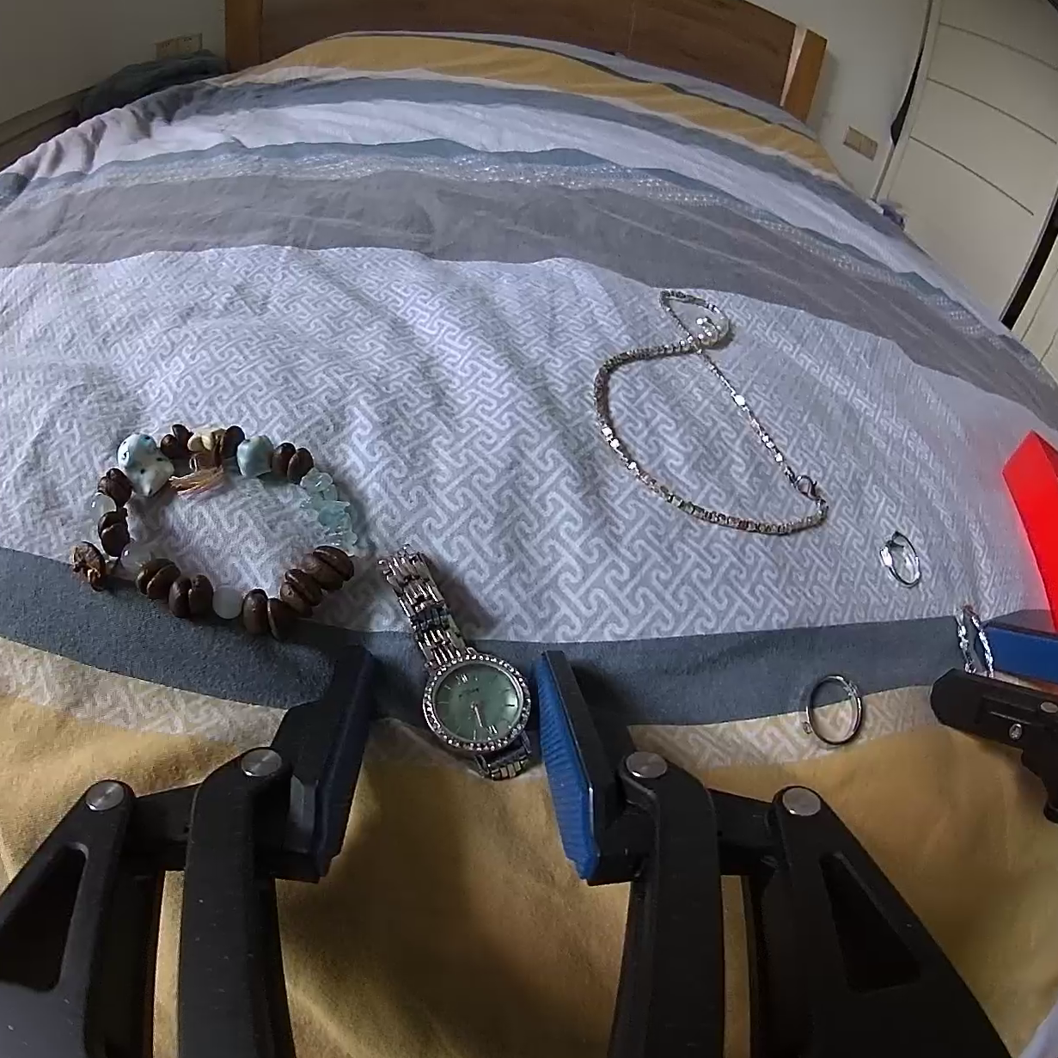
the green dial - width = 0.018 m.
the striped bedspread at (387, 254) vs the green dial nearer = The green dial.
